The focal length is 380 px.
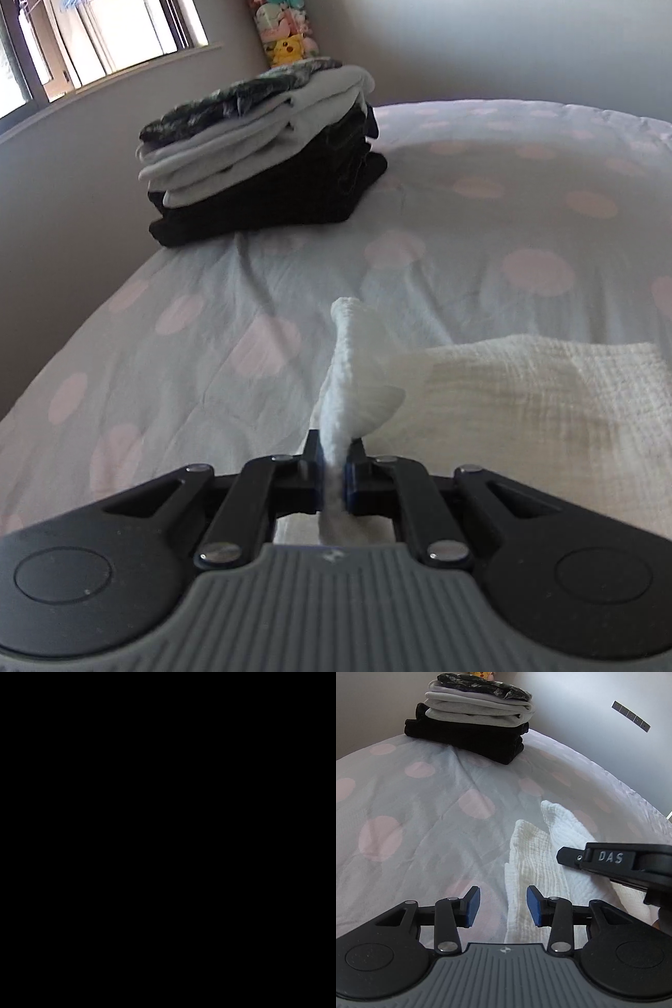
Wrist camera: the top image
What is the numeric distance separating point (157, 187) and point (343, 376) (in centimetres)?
48.7

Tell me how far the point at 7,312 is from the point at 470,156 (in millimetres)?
1344

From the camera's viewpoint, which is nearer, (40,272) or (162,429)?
(162,429)

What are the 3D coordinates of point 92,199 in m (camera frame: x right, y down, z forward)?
(-0.862, -0.490, 1.117)

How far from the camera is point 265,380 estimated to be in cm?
31.8

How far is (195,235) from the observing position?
0.560m

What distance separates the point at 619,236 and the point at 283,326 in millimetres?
376

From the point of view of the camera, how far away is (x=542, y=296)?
0.994 feet

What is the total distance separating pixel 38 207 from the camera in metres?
0.947

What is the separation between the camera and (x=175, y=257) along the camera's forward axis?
564 millimetres

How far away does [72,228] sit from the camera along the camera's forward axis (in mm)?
1077

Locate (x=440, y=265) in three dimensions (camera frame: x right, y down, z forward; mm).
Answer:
(103, -70, 370)

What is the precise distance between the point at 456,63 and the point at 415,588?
1.974m

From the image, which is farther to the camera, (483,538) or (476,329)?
(476,329)

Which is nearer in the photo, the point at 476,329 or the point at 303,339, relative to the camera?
the point at 476,329

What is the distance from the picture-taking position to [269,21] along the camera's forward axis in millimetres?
1405

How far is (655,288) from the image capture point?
0.270 meters

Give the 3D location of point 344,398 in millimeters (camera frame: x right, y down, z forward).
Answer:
(3, 22, 137)

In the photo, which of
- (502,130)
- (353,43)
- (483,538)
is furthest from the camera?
(353,43)

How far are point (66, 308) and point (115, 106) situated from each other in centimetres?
76.7

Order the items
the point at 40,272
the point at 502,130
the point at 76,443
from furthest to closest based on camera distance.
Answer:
the point at 40,272 > the point at 502,130 > the point at 76,443

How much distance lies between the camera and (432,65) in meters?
1.475

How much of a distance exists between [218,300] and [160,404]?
0.485 ft
